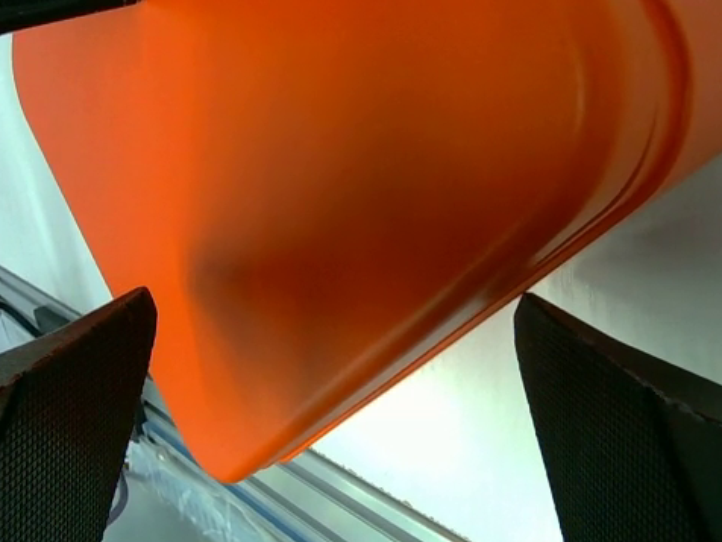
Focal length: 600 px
What's the camera depth reading for the spot at pixel (x=56, y=122)?
[A] 10.7 centimetres [B] 19.0 centimetres
-> [B] 19.0 centimetres
What distance is the spot at pixel (x=84, y=189) from the camera at?
[A] 12.1 centimetres [B] 18.9 centimetres [C] 29.4 centimetres [D] 45.9 centimetres
-> [B] 18.9 centimetres
From the camera's viewpoint, is the spot at pixel (x=504, y=205) closer in than the spot at pixel (x=117, y=474)?
[A] No [B] Yes
-> [B] Yes
For this image, is the spot at pixel (x=181, y=415) less than 42 centimetres away from the camera?
[A] Yes [B] No
-> [A] Yes
Does the camera see the spot at pixel (x=78, y=472) from a shorter distance than the spot at pixel (x=402, y=532)?
[A] Yes [B] No
-> [A] Yes
what is distance between the spot at pixel (x=56, y=122) and the spot at pixel (x=504, y=205)
[A] 11.0 centimetres [B] 16.6 centimetres
-> [B] 16.6 centimetres
